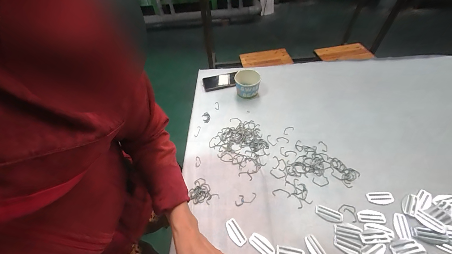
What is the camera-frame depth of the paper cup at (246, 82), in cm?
72.0
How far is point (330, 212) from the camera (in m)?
0.465
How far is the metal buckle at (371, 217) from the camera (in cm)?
45.5
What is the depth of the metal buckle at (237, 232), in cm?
45.5
